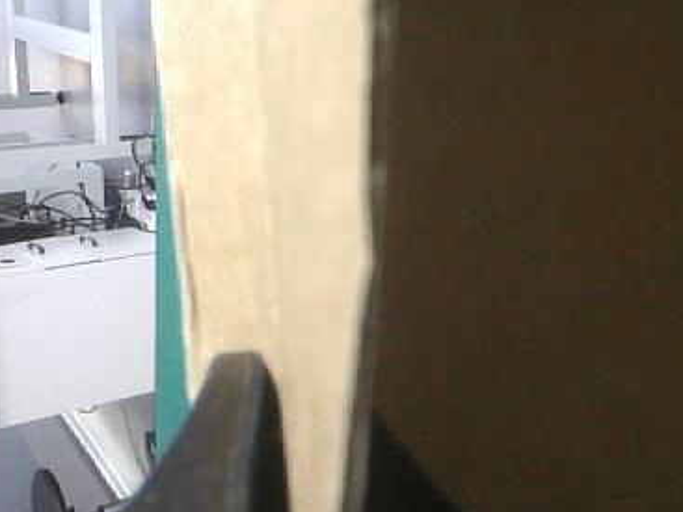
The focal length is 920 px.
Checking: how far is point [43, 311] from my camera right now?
Around 2.278 metres.
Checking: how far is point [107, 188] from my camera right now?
Around 2.778 metres.
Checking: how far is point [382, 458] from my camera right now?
Around 0.092 metres.
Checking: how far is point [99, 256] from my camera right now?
Around 2.339 metres.
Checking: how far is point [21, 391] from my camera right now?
Around 2.313 metres.
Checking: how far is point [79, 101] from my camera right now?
Around 2.948 metres.
